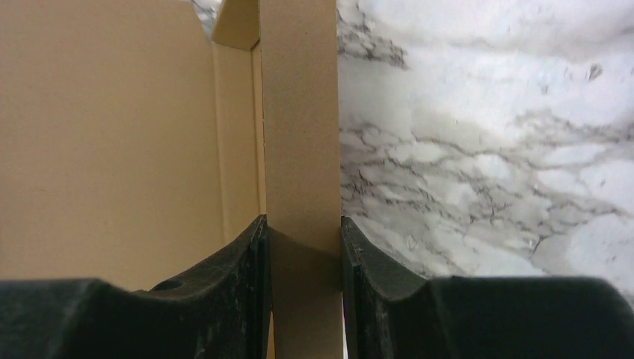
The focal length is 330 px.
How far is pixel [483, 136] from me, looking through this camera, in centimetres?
20.2 centimetres.
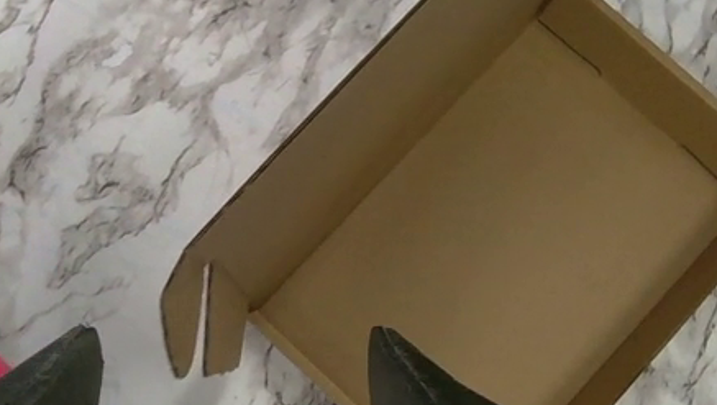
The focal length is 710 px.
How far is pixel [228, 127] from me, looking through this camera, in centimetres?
32.9 centimetres.
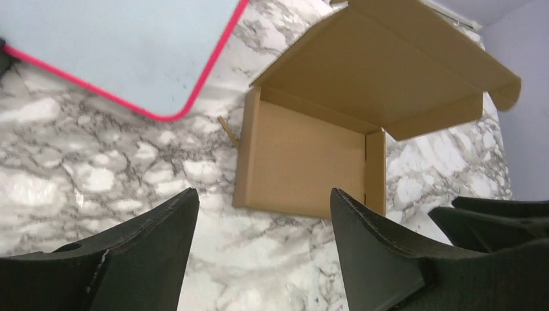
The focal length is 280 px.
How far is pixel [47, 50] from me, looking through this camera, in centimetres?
20.4 centimetres.
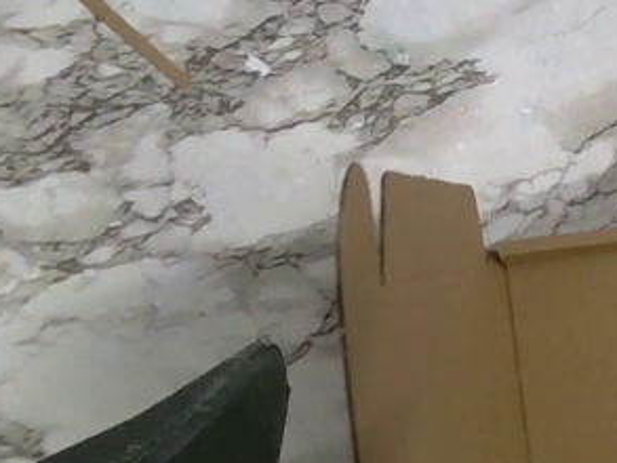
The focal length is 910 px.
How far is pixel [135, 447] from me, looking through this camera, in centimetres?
10.5 centimetres.
